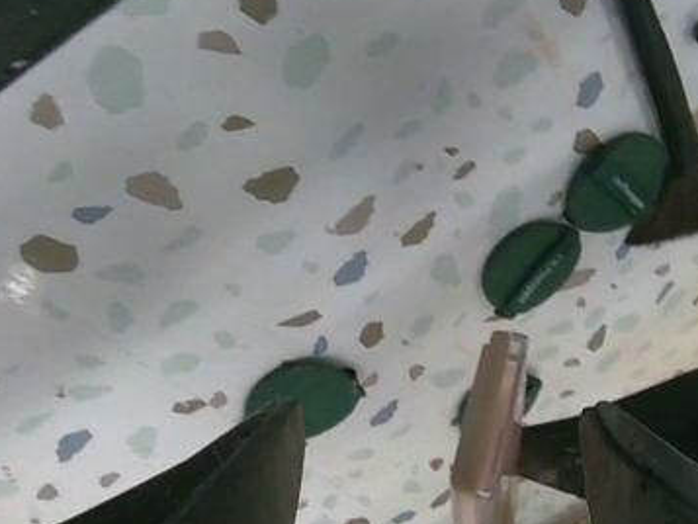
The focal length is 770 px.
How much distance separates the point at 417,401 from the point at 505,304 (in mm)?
74

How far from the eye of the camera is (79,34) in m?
0.230

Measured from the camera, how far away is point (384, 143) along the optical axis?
288 millimetres

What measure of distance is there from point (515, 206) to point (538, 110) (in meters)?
0.045

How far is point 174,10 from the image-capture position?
0.235m

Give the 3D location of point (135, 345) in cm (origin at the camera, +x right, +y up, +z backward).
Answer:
(-8.1, -3.2, -30.6)

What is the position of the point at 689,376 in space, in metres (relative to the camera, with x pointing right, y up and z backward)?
(0.100, -0.034, -0.215)

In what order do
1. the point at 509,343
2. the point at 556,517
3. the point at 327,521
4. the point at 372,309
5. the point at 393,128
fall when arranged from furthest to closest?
the point at 556,517
the point at 327,521
the point at 372,309
the point at 393,128
the point at 509,343

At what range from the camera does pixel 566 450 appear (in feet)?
0.744

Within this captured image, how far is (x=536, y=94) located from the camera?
299 mm

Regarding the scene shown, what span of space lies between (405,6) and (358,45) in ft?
0.066

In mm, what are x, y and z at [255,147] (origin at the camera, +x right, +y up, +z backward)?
(-31, 39, -271)

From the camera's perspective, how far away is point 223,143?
26.6 cm

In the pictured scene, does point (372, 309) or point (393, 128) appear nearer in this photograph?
point (393, 128)

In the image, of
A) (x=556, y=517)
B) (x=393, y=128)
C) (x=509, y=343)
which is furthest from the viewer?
(x=556, y=517)

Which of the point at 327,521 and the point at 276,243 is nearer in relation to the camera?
the point at 276,243

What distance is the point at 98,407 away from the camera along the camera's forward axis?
0.319m

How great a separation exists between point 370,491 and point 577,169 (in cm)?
21.6

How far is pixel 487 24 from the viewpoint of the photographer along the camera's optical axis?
0.895 ft

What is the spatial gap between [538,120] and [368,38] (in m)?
0.085

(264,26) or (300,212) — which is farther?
(300,212)

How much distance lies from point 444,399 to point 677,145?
17.3cm

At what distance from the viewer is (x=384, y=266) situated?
0.328 m
